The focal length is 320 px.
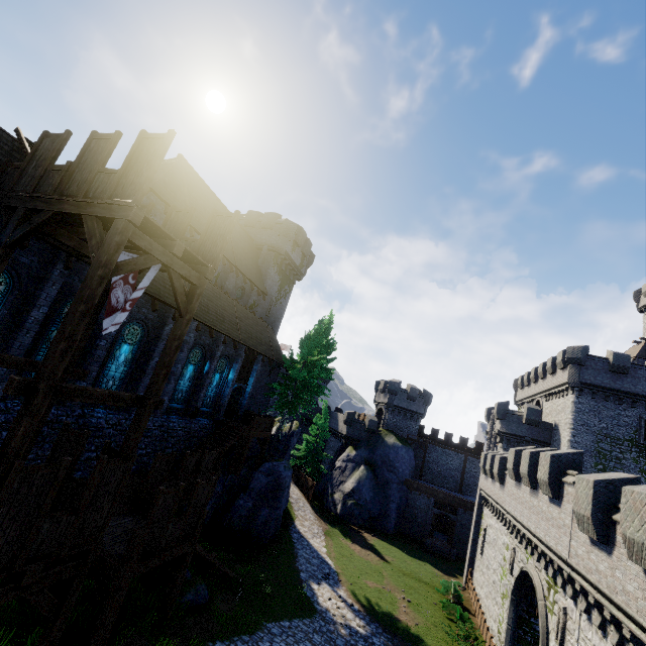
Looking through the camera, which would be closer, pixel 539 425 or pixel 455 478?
pixel 539 425

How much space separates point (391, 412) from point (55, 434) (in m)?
38.9

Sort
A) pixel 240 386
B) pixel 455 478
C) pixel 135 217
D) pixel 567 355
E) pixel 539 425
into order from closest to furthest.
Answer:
pixel 135 217
pixel 240 386
pixel 567 355
pixel 539 425
pixel 455 478

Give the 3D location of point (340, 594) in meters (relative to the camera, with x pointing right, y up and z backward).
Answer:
(1.17, -18.00, -21.45)

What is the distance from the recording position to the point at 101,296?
36.5ft

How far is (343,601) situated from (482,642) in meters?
9.27

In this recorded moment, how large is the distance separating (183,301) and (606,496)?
580 inches

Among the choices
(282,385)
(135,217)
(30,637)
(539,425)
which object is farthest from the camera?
(539,425)

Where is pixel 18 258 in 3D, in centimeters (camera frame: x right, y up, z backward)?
(-1079, 227, -1145)

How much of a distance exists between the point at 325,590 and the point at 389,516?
1776 cm

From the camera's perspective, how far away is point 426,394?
152 feet

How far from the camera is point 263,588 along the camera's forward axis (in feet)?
62.3

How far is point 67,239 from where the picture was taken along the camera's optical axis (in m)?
9.88

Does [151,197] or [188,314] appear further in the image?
[151,197]

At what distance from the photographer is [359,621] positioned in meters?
19.2

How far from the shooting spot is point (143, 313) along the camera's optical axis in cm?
1662

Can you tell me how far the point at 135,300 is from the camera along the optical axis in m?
9.88

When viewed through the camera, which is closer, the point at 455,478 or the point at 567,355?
the point at 567,355

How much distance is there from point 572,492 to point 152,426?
20.0 metres

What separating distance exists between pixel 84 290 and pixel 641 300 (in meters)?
61.7

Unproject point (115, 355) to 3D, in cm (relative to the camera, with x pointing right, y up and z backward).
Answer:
(-1008, -159, -1570)

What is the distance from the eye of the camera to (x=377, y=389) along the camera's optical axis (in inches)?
1987

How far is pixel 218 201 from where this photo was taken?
2820cm
